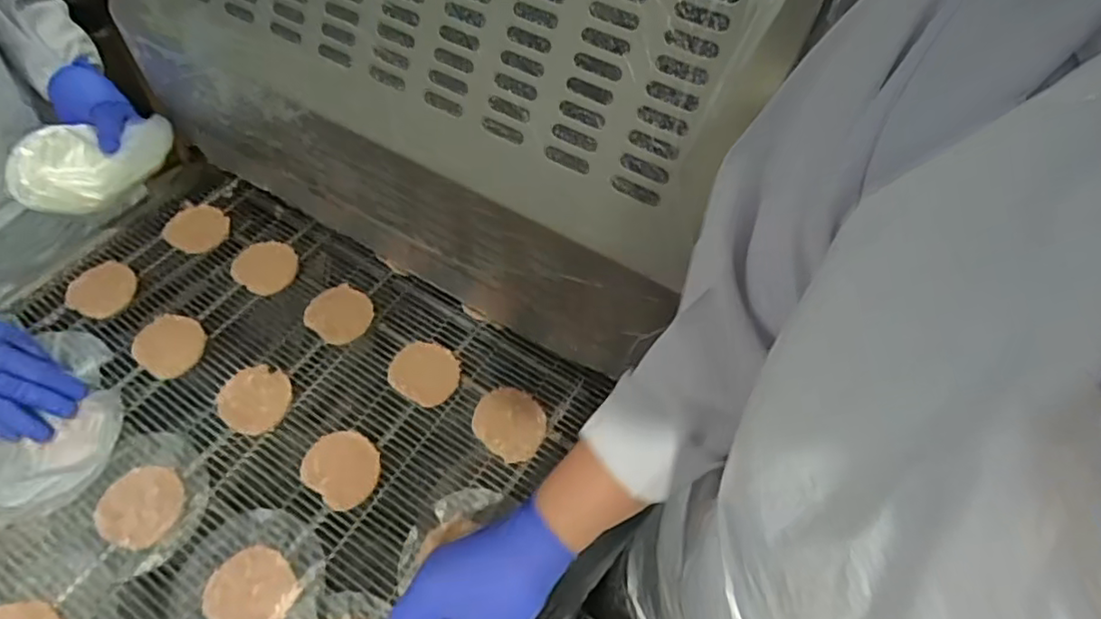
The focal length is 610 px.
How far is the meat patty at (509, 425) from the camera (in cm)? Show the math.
Opposite edges: (509, 387), (509, 464)
Physical span ≈ 7.6 cm
Apparent span = 464 - 387 = 77 px
Depth = focal length × physical span / apparent span = 610 × 7.6 / 77 = 60.2 cm
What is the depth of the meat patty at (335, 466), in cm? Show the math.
Opposite edges: (368, 438), (316, 494)
Physical span ≈ 7.0 cm
Apparent span = √((368 - 316)² + (494 - 438)²) = 76 px
Depth = focal length × physical span / apparent span = 610 × 7.0 / 76 = 56.2 cm
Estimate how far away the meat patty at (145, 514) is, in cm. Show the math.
Opposite edges: (94, 508), (185, 508)
Physical span ≈ 8.0 cm
Apparent span = 185 - 94 = 91 px
Depth = focal length × physical span / apparent span = 610 × 8.0 / 91 = 53.6 cm
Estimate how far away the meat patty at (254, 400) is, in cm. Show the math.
Opposite edges: (215, 400), (292, 400)
Physical span ≈ 7.6 cm
Apparent span = 292 - 215 = 77 px
Depth = focal length × physical span / apparent span = 610 × 7.6 / 77 = 60.2 cm
